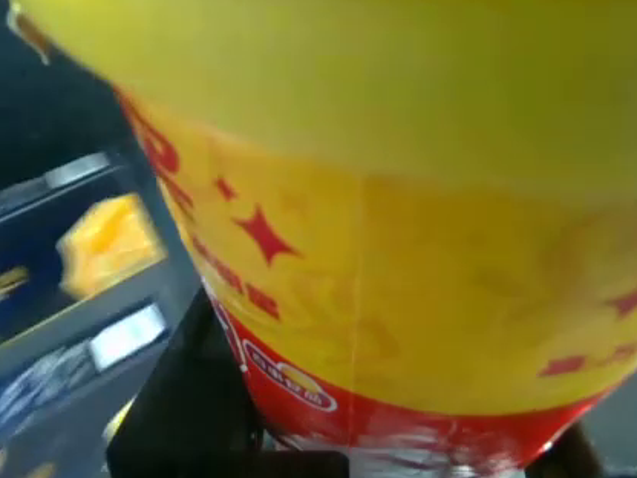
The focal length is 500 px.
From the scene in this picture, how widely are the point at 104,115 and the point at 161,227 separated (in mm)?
111

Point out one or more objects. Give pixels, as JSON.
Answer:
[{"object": "can", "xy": [464, 233]}]

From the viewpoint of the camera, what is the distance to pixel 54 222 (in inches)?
15.46

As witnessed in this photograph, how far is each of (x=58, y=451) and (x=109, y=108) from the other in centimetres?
27.0

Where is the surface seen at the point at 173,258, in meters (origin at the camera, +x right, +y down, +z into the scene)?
(-0.118, 0.016, 0.415)

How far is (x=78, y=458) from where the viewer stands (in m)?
0.331

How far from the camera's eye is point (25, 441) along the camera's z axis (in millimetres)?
336

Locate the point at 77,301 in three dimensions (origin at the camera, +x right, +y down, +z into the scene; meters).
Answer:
(-0.183, 0.047, 0.388)

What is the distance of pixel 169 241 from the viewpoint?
0.419m

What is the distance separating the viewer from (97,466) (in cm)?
32.8

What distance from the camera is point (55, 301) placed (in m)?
0.386

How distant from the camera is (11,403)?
0.347 meters

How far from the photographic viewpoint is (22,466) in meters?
0.328
